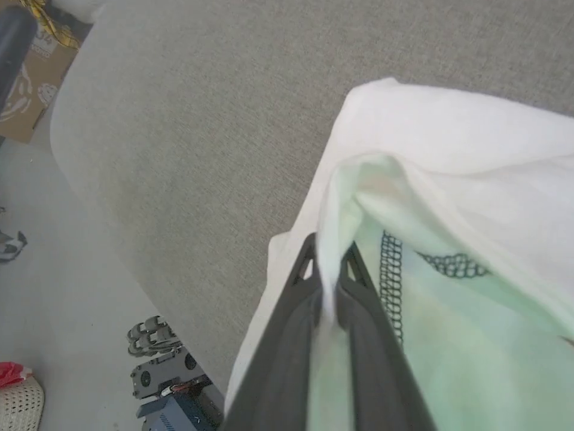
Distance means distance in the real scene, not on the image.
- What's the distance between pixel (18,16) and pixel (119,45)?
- Around 21.1 centimetres.
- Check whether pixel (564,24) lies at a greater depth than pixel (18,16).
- No.
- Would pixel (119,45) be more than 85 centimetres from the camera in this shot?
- No.
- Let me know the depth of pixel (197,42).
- Around 26.1 centimetres.
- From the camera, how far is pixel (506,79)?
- Around 12.5 centimetres.
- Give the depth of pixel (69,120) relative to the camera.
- Around 36.4 centimetres.
